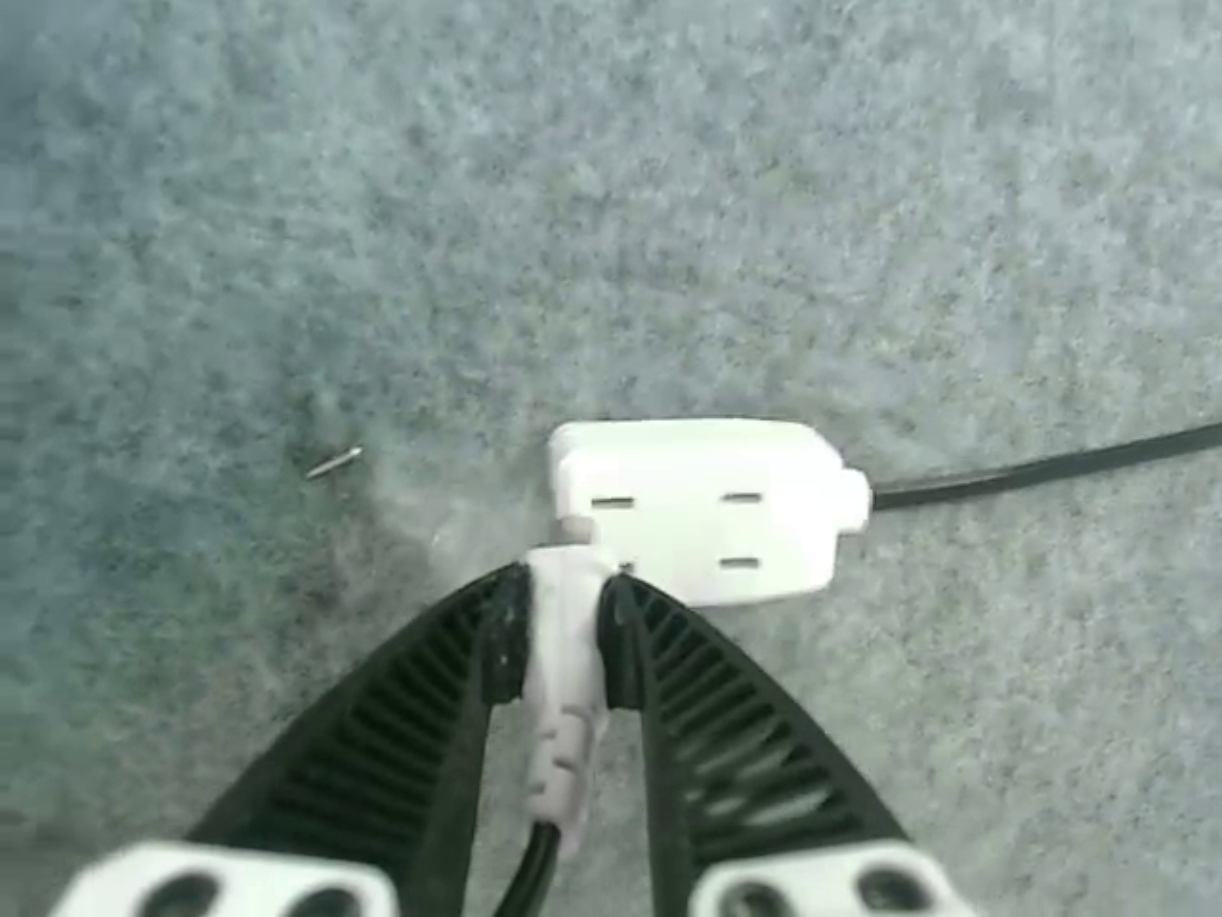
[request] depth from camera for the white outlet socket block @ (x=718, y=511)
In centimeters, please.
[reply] 14.9 centimeters
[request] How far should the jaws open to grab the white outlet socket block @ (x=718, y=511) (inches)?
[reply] 1.3 inches
